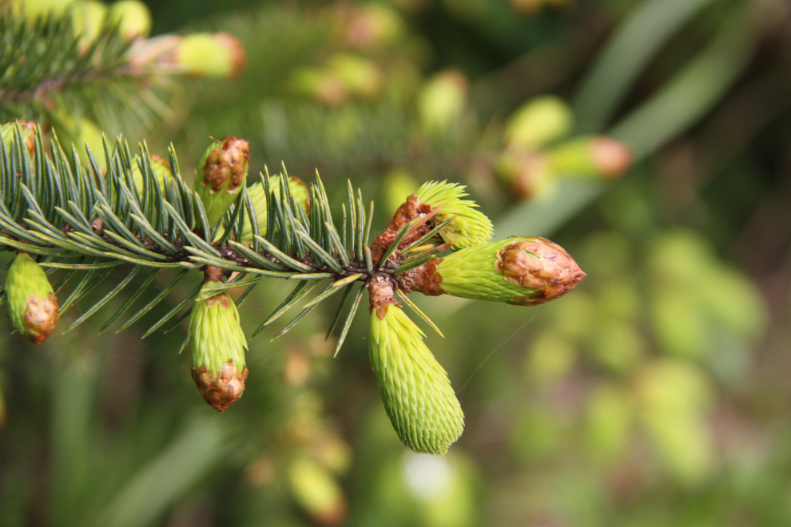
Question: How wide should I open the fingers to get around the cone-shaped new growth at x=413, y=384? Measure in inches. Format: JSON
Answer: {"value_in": 0.4}

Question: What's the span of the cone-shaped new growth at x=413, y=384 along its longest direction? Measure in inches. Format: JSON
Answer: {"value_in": 0.9}

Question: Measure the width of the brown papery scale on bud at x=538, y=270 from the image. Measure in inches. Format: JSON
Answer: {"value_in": 0.4}

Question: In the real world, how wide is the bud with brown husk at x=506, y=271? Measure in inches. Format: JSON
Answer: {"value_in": 0.3}

